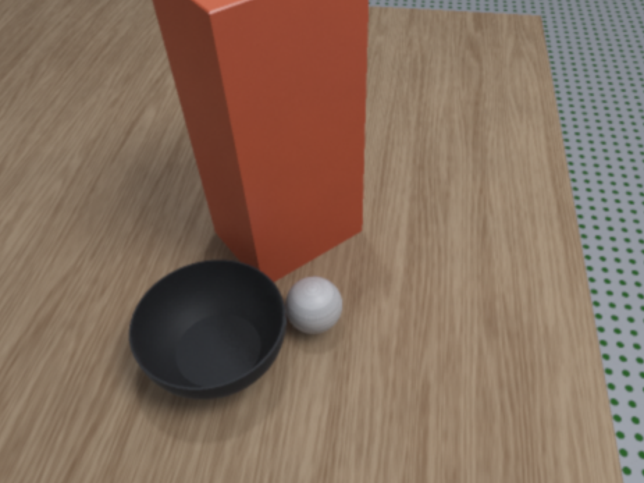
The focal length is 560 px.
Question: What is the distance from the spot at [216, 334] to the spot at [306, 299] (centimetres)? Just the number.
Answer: 8.0

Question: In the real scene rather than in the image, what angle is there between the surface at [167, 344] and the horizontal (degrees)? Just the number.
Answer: 40

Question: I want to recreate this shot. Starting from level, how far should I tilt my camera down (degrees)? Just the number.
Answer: 48

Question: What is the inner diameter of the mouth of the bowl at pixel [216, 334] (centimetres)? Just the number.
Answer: 10.4

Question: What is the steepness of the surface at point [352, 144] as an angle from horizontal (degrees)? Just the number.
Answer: 90

